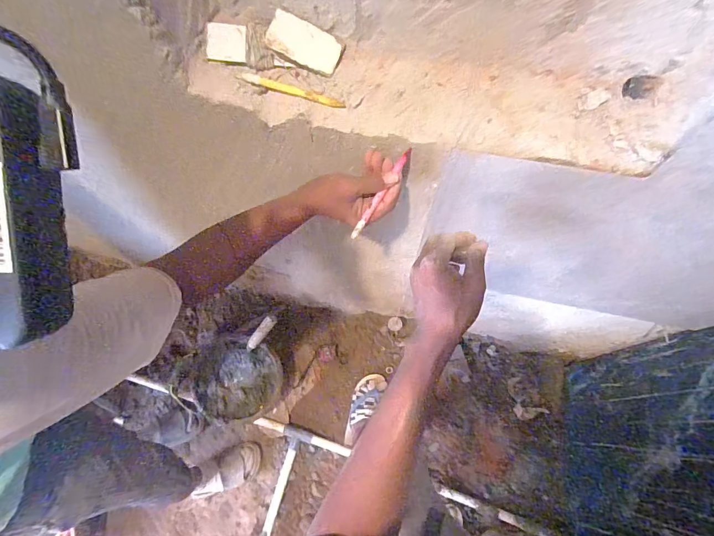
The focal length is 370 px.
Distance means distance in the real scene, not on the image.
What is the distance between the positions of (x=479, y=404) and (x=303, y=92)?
47.39 inches

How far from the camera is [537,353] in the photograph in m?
1.25

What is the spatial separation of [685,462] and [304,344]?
3.398 feet

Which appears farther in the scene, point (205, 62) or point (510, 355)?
point (510, 355)

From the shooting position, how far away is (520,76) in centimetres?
46.8

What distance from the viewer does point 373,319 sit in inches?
52.30

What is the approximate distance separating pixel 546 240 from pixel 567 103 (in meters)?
0.21

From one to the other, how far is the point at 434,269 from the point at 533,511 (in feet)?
3.87

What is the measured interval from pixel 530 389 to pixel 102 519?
1.42 m

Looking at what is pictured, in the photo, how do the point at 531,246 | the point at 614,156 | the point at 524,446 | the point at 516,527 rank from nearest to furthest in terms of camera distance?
the point at 614,156 < the point at 531,246 < the point at 516,527 < the point at 524,446

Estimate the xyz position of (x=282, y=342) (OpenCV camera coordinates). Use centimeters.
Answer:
(-25.7, 25.5, 127.7)

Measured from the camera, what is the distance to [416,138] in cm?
46.7

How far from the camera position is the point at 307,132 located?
494 mm

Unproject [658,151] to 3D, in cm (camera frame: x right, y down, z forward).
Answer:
(34.1, -13.2, 42.1)

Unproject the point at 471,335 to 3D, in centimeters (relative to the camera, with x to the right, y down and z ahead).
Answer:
(41.7, 24.8, 135.8)

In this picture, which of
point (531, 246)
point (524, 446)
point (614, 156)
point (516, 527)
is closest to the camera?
point (614, 156)

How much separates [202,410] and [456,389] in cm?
85.1

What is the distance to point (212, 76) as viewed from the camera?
1.560 ft

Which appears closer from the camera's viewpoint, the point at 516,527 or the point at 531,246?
the point at 531,246

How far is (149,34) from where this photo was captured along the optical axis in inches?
16.06

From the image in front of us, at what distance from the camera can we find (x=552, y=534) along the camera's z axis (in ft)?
3.69

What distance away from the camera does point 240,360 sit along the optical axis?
1196 mm
